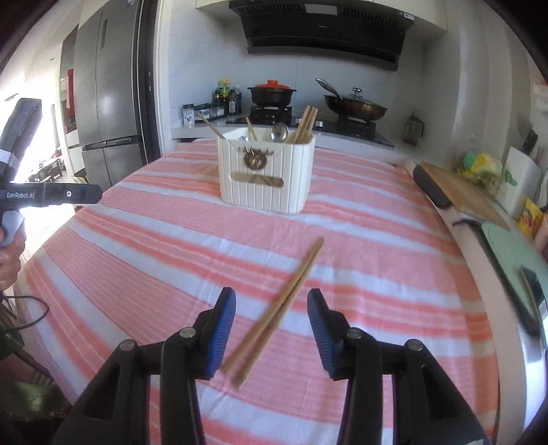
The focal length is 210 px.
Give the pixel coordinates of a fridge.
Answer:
[109, 102]

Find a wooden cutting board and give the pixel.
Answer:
(459,191)

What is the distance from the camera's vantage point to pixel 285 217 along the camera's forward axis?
0.357m

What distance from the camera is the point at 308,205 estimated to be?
389 millimetres

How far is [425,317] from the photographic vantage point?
200 mm

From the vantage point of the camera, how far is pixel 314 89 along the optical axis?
103.1 centimetres

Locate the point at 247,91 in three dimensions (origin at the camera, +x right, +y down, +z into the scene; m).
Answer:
(-0.149, -0.945, 1.128)

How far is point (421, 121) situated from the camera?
0.805 m

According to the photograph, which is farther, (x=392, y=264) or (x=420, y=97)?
(x=420, y=97)

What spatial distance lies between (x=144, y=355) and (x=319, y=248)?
266 millimetres

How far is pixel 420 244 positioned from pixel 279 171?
28.1 cm

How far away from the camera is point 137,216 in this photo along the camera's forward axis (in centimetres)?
34.8

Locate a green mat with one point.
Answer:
(514,249)

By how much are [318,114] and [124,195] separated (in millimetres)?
1165

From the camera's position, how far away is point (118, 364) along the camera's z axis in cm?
5.1

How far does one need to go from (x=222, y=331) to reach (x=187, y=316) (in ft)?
0.470

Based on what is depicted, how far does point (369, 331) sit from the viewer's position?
0.194m

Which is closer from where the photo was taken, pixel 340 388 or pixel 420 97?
pixel 340 388

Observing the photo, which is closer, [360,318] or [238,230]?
[360,318]

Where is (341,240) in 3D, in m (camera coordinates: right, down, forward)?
(0.111, 0.005, 0.316)
